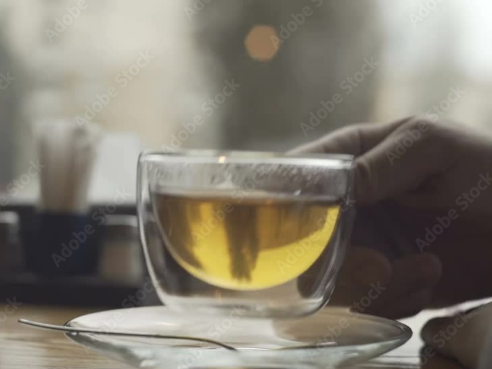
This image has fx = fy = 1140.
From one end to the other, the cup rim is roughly 9.5 centimetres.
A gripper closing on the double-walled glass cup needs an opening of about 9.3 centimetres.
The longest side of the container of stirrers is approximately 10.4 centimetres.
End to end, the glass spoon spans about 12.3 centimetres.
